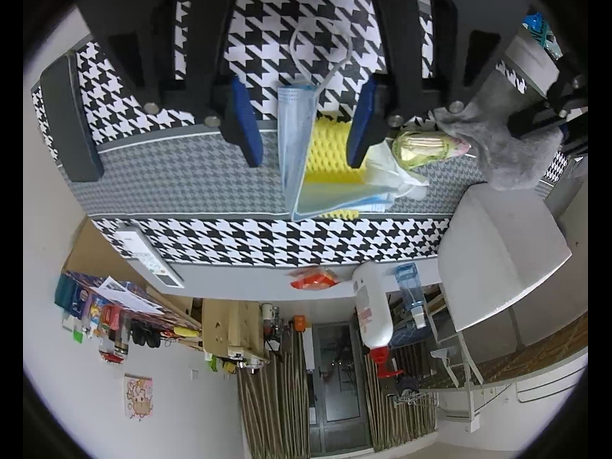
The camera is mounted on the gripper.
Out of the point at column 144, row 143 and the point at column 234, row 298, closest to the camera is the point at column 144, row 143.
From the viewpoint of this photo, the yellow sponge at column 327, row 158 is 0.17 m away.
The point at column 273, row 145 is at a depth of 0.18 m.
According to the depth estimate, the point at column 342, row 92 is 0.15 m from the camera.
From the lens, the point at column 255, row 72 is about 0.13 m away.
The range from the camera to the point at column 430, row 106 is 0.07 m.
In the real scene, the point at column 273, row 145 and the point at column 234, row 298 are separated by 0.39 m, point to point.
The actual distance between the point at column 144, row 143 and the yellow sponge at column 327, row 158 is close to 0.18 m.
